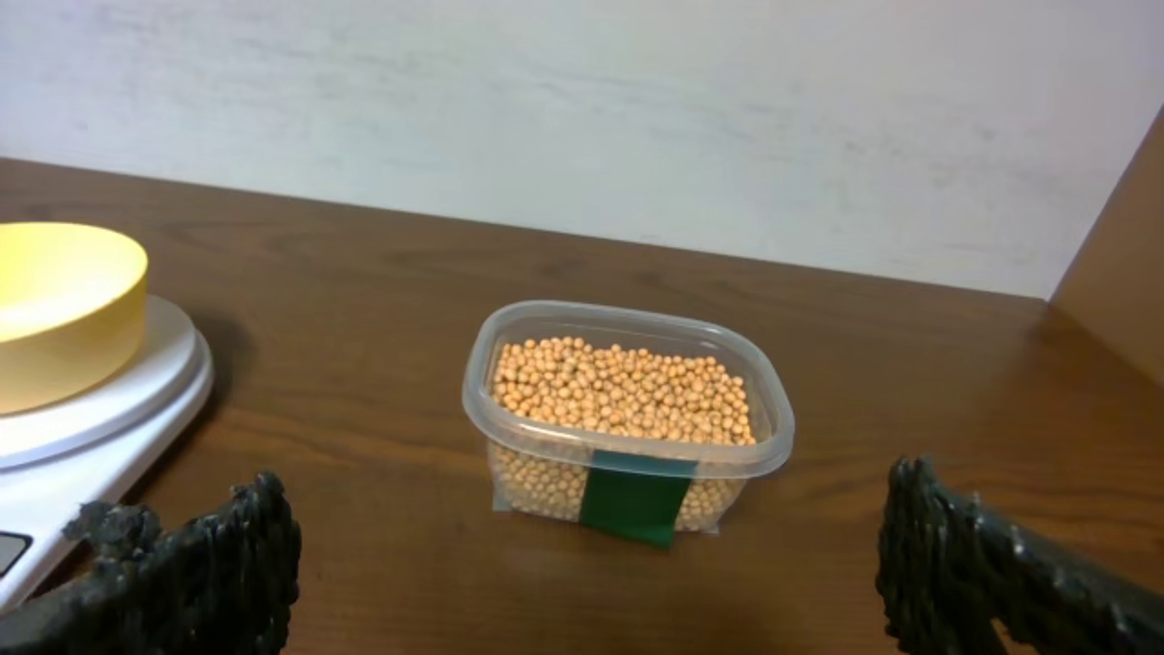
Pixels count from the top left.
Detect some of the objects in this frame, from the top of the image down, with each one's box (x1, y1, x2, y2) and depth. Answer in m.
yellow bowl: [0, 224, 147, 415], 0.313 m
white kitchen scale: [0, 297, 213, 611], 0.272 m
clear plastic container: [462, 300, 795, 531], 0.269 m

